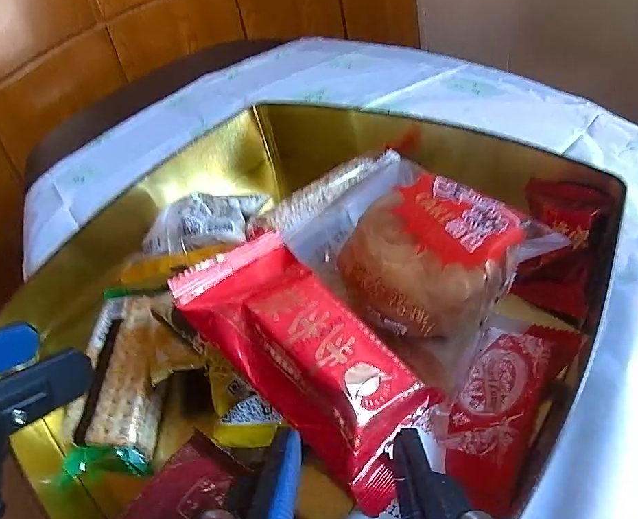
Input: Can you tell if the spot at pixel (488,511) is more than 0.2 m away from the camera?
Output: No
